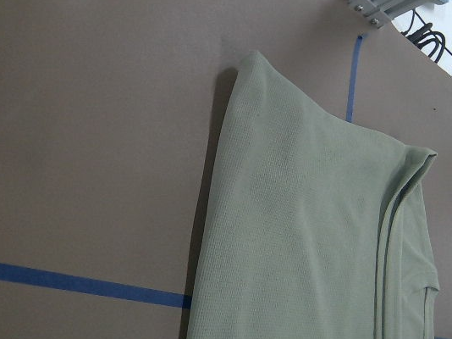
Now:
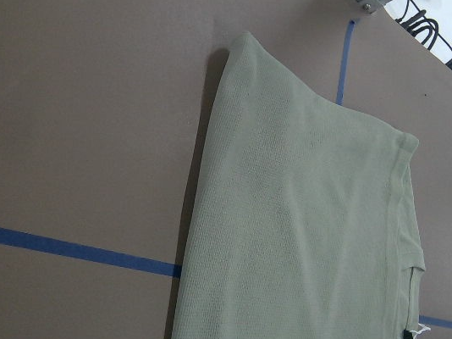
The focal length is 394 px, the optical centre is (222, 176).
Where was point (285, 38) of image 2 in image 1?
[294, 56]
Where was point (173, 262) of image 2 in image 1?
[182, 292]
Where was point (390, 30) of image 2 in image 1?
[398, 45]
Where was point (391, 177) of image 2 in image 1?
[403, 195]
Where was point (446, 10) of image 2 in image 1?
[450, 22]
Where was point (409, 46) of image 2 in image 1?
[416, 59]
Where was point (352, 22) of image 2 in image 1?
[360, 37]
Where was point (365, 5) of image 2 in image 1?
[372, 20]
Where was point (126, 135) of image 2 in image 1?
[133, 160]
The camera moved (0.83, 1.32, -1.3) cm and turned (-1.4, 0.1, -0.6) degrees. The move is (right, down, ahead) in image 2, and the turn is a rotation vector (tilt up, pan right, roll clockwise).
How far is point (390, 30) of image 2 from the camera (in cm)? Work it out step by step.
Same point in image 1: (398, 45)
Lens distortion: small
With the camera's turn undone = (398, 45) rotated by (1.4, -0.1, 0.6) degrees = (400, 36)
Parallax in x = 400 - 390 = 10 px
Pixels from centre = 400 - 222 = 178 px
Depth = (focal length * move right - pixels from centre * move ahead) / parallax = (394 * 0.83 - 178 * (-1.3)) / 10 = (327.02 - (-231.4)) / 10 = 558.42 / 10 = 55.8 cm
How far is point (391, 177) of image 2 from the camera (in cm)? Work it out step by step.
Same point in image 1: (403, 195)
Lens distortion: small
With the camera's turn undone = (403, 195) rotated by (1.4, -0.1, 0.6) degrees = (402, 187)
Parallax in x = 402 - 391 = 11 px
Pixels from centre = 402 - 222 = 180 px
Depth = (focal length * move right - pixels from centre * move ahead) / parallax = (394 * 0.83 - 180 * (-1.3)) / 11 = (327.02 - (-234)) / 11 = 561.02 / 11 = 51.0 cm
